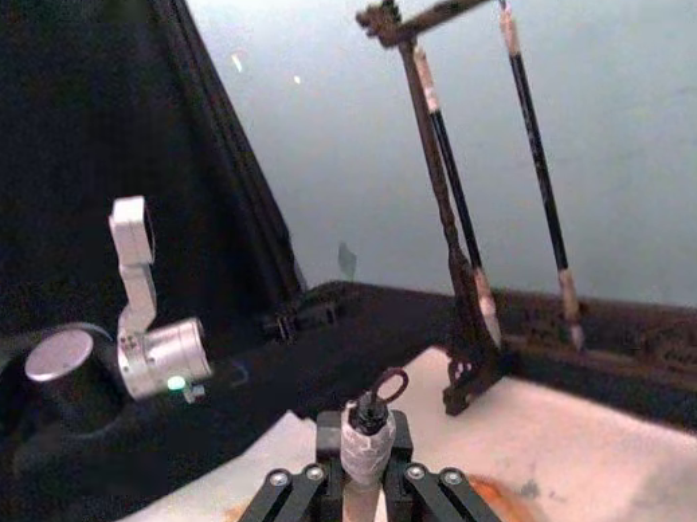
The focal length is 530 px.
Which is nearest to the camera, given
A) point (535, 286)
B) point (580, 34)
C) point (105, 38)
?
point (580, 34)

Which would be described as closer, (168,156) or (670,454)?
(670,454)

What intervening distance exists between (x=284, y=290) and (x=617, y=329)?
813 mm

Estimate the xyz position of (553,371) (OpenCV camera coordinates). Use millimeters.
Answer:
(197, 106, 511)

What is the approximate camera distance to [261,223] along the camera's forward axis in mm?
1124

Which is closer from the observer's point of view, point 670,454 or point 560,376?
point 670,454

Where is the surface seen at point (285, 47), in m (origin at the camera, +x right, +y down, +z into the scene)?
(-0.104, -0.351, 0.864)

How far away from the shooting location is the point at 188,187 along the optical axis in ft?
3.49

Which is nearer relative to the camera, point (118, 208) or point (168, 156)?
point (118, 208)

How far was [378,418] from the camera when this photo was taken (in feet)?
0.44

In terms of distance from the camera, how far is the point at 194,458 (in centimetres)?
56.9

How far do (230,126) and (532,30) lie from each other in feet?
2.33

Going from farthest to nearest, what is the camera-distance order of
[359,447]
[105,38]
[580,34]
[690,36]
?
[105,38] > [580,34] > [690,36] > [359,447]

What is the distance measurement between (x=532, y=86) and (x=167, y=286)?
767 millimetres

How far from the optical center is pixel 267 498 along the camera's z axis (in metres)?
0.13

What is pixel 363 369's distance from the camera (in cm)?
64.3

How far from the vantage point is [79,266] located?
3.066 feet

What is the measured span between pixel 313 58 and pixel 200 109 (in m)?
0.35

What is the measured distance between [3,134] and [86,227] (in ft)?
0.65

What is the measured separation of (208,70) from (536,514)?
0.99 metres

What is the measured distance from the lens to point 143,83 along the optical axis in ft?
3.33

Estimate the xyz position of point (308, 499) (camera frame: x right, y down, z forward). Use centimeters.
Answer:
(-1.0, 5.7, 12.6)

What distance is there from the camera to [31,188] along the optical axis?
2.918 feet
